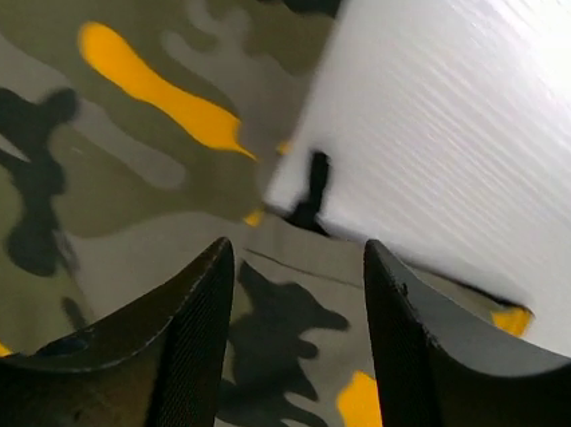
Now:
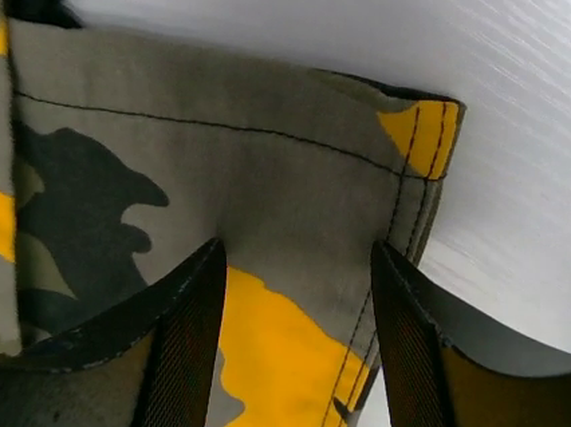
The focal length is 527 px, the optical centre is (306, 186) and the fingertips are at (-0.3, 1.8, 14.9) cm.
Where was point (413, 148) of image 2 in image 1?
[503, 326]
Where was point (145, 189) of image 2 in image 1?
[333, 320]
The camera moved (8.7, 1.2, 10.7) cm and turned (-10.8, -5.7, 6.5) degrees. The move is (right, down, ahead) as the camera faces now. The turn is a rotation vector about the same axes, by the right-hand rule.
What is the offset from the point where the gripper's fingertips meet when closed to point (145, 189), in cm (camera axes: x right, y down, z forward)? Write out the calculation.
In image 1: (333, 320)
Lens distortion: small
With the camera's turn undone = (333, 320) rotated by (10.8, 5.7, -6.5) degrees = (394, 212)
Disparity in x = 394 − 145 = 249 px
Pixels from centre = 394 − 306 = 88 px
Depth = (focal length × move right − pixels from centre × move ahead) ÷ disparity = (527 × 8.7 − 88 × 10.7) ÷ 249 = (4584.9 − 941.6) ÷ 249 = 3643.3 ÷ 249 = 14.6 cm
Right of the camera = (x − centre x) × depth ÷ focal length = (145 − 306) × 14.6 ÷ 527 = -4.5 cm
Down from the camera = (y − centre y) × depth ÷ focal length = (189 − 186) × 14.6 ÷ 527 = 0.1 cm
From the fingertips = (right, down, depth) − fingertips = (-4.5, 0.1, 14.6) − (-0.3, 1.8, 14.9) = (-4.2, -1.7, -0.3) cm
Would the fingertips close on that exact spot? maybe
